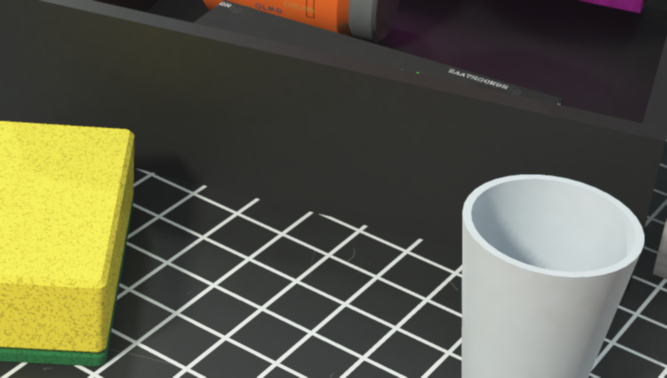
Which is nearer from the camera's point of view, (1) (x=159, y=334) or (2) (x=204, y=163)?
(1) (x=159, y=334)

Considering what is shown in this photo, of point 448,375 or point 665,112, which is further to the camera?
point 665,112

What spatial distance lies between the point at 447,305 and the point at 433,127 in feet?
0.246

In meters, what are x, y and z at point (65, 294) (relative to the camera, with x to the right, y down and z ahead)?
(-0.098, 0.039, 0.534)

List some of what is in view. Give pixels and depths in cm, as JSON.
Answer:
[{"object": "cup", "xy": [536, 302], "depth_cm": 50.7}]

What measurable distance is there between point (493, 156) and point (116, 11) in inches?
6.98

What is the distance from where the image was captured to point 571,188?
55.0 centimetres

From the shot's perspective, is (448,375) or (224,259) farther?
(224,259)

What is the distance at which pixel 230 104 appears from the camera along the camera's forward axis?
64.0cm

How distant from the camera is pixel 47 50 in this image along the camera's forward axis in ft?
2.151

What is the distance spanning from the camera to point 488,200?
544 millimetres

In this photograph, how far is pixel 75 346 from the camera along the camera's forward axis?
0.547m

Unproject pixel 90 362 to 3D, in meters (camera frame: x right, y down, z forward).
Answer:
(-0.092, 0.066, 0.551)

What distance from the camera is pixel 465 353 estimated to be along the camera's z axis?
1.804ft

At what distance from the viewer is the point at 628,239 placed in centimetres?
53.1

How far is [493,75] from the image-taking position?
2.551ft

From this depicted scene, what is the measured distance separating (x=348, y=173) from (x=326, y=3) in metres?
0.148

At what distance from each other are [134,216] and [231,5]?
0.453ft
